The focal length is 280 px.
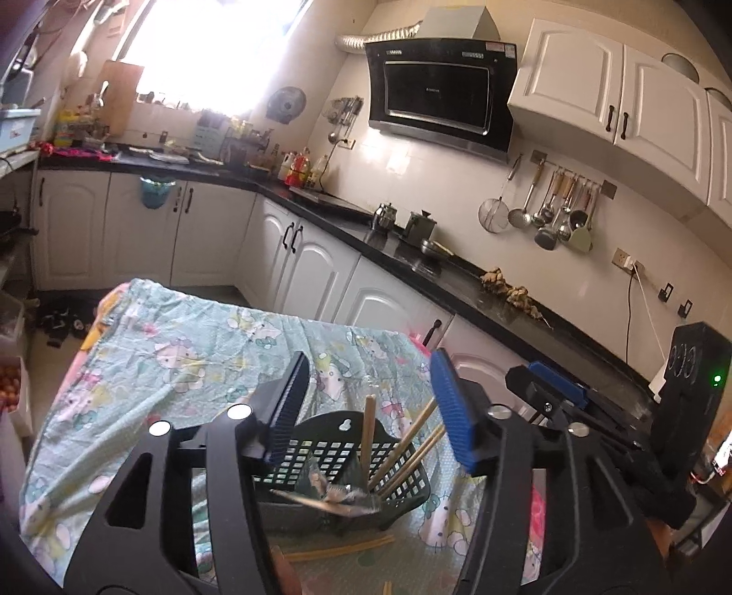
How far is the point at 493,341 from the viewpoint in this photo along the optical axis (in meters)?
0.695

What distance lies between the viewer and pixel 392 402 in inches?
20.46

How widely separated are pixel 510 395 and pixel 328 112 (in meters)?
2.137

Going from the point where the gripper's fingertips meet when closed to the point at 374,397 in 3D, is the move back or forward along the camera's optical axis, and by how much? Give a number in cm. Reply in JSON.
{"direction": "forward", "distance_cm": 11.8}

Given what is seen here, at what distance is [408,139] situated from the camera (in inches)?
57.55

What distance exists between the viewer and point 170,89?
3.576ft

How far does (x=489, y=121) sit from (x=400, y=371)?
3.738 feet

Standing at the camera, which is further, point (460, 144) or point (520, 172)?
point (460, 144)

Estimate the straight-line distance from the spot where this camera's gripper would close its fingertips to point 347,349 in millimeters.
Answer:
503

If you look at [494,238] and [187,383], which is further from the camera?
[494,238]

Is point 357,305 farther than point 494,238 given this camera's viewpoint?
No

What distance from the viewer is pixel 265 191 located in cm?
134.0

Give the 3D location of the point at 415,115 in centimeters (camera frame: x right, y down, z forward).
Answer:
(26.9, -94.7, 129.3)

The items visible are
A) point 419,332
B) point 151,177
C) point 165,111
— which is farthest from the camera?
point 165,111

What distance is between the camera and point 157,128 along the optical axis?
3.809 feet

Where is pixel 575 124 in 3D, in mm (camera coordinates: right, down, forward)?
(751, -598, 665)

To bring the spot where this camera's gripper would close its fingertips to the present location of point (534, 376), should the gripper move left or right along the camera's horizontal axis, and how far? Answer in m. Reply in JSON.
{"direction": "right", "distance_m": 0.108}

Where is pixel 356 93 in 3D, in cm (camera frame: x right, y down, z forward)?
(-7.0, -144.7, 169.9)

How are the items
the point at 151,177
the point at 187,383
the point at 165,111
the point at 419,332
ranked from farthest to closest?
1. the point at 165,111
2. the point at 151,177
3. the point at 419,332
4. the point at 187,383

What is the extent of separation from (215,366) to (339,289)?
66.9cm

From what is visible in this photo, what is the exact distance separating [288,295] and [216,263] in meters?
0.553

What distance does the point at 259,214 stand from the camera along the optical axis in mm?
1399

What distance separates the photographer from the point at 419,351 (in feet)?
2.409

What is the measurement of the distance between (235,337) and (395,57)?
5.032 feet

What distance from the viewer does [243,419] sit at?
72 mm

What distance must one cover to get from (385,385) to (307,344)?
0.601 feet

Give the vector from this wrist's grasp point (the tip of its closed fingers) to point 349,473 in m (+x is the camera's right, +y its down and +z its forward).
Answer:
(-0.018, 0.161, 0.129)
